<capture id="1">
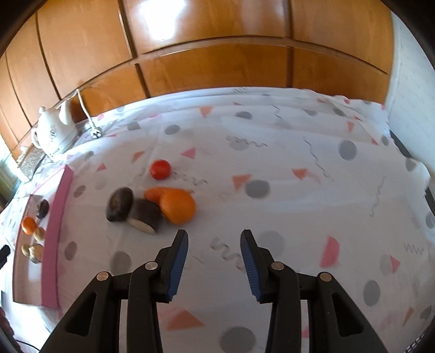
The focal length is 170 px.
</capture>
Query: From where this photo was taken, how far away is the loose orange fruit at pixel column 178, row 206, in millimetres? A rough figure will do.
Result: 164
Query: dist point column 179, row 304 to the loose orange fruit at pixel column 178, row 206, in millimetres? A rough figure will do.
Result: 97
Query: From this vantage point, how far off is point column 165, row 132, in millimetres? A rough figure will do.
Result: 301
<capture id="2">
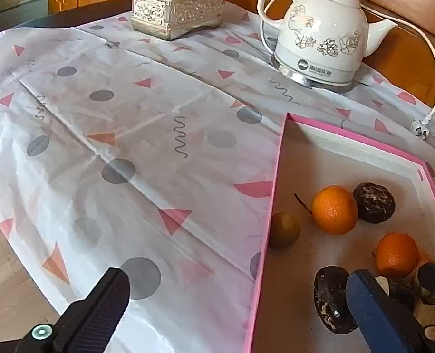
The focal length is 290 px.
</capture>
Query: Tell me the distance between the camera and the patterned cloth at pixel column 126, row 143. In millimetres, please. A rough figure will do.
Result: 276
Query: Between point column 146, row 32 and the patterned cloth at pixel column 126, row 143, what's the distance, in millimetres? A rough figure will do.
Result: 348
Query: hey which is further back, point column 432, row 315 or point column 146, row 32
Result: point column 146, row 32
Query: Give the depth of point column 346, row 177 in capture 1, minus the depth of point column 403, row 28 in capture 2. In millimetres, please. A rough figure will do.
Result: -228
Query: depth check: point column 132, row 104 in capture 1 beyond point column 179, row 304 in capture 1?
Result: yes
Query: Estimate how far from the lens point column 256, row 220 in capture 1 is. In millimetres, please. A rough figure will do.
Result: 174
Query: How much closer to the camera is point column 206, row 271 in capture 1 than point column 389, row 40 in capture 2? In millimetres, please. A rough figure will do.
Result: 297
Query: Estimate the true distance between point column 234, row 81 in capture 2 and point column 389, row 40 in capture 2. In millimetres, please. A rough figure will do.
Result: 330
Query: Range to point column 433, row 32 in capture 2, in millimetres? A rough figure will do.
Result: 376
